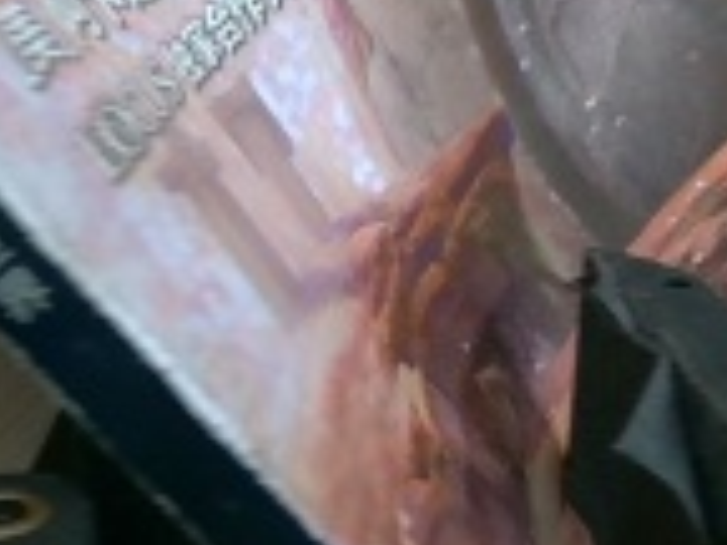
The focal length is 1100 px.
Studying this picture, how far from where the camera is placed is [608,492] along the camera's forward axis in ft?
0.303

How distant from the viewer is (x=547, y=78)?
135 millimetres

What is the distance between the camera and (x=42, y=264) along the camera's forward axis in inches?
2.75

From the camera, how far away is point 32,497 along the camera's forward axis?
7.3 cm

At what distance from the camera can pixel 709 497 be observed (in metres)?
0.077

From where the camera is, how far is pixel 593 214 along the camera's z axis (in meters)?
0.141

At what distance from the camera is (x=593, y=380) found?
0.100m
